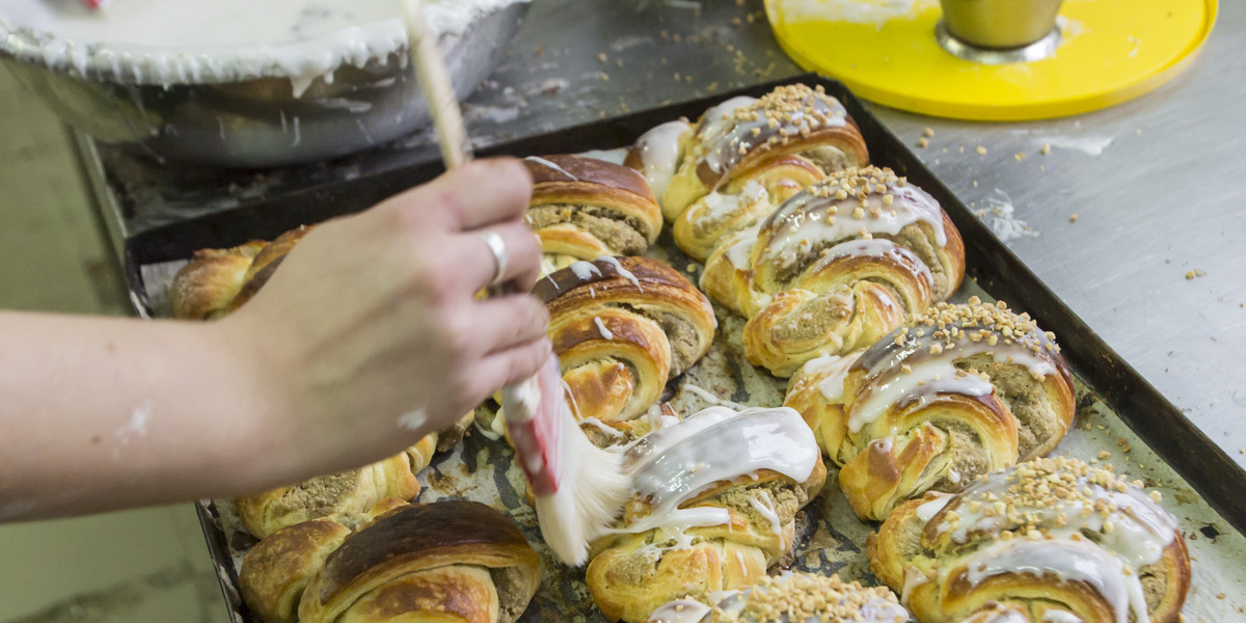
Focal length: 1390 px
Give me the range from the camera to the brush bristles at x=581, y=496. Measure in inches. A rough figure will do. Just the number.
24

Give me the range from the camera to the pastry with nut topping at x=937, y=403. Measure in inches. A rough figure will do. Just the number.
26

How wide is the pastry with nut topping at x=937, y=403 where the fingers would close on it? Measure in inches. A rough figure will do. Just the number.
3

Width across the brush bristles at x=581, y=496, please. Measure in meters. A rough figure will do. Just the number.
0.04

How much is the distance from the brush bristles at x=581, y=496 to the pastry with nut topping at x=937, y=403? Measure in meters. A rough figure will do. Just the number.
0.17

